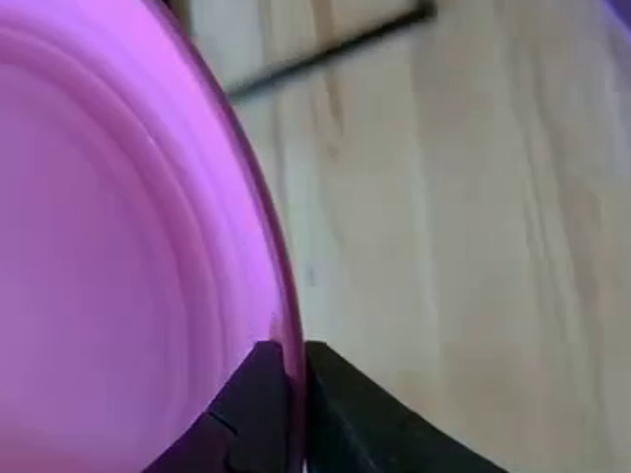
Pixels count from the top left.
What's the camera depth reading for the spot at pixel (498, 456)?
Approximately 0.276 meters.
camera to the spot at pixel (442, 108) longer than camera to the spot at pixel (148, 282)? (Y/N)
Y.
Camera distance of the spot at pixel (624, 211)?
The spot at pixel (624, 211) sits about 0.260 meters away.
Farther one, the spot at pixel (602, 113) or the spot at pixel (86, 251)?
the spot at pixel (602, 113)
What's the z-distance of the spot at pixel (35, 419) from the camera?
About 0.134 meters.
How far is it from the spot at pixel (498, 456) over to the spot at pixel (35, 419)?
Straight line: 0.221 meters.
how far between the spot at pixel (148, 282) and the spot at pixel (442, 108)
That's roughly 0.228 meters.
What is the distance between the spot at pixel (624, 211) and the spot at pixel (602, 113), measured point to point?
~0.045 meters
